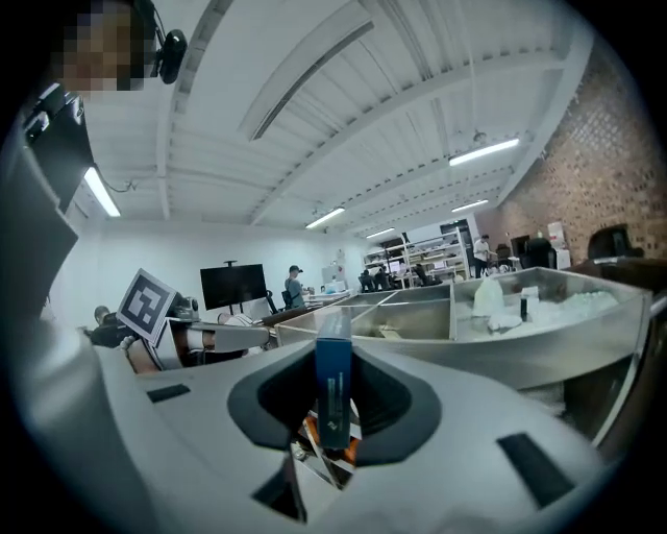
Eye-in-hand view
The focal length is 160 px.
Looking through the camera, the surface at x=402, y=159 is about 2.15 metres away.
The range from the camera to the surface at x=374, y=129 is 1.55 metres.
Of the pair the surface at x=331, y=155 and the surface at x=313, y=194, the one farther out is the surface at x=313, y=194.
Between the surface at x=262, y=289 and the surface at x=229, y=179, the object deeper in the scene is the surface at x=262, y=289.
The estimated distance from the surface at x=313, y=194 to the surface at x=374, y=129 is 1.70 metres.
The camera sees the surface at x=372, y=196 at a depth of 3.09 metres.
